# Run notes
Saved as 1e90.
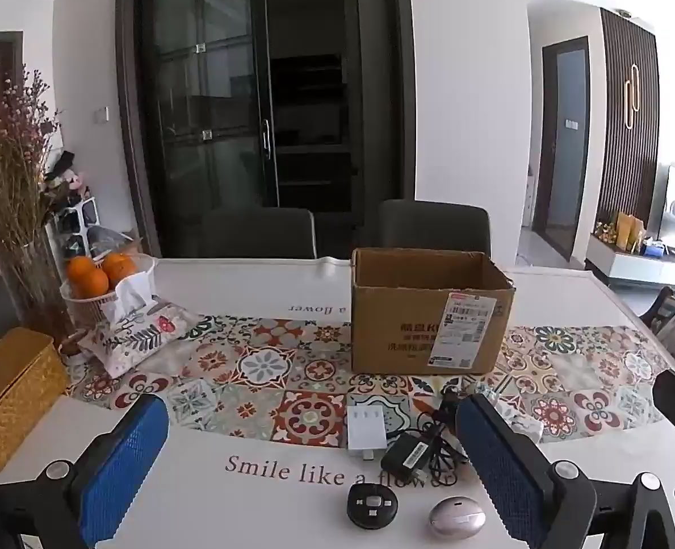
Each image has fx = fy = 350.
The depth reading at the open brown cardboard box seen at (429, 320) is 478 millimeters.
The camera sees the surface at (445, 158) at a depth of 1579 millimeters.
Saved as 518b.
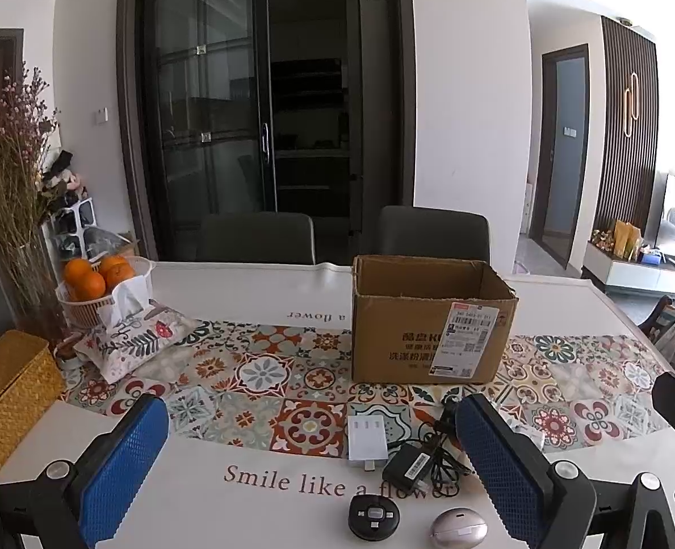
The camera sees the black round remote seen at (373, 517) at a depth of 295 millimeters.
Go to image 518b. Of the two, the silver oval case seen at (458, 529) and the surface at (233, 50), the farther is the surface at (233, 50).
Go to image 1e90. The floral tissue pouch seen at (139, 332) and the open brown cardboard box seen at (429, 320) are 486 millimeters apart.
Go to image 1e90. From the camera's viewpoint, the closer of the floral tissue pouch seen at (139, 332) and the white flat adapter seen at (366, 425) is the white flat adapter.
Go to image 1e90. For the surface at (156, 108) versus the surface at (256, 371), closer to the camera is the surface at (256, 371).
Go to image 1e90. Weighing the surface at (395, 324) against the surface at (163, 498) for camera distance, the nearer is the surface at (163, 498).
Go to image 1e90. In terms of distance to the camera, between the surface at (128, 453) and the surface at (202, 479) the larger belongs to the surface at (202, 479).
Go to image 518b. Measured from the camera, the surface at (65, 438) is 364 millimeters away.
